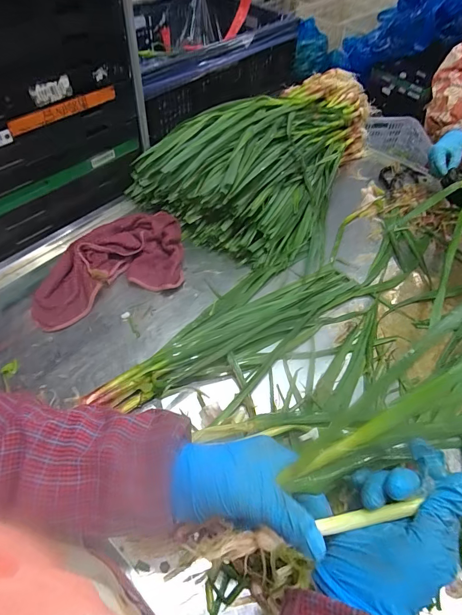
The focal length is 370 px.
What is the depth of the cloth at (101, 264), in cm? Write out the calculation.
Edges: (32, 296), (182, 242)
Physical span ≈ 30.6 cm
Span in pixels = √((182 − 32)² + (296 − 242)²) = 159 px
Distance = focal length × physical span ÷ span in pixels = 370 × 30.6 ÷ 159 = 71.2 cm
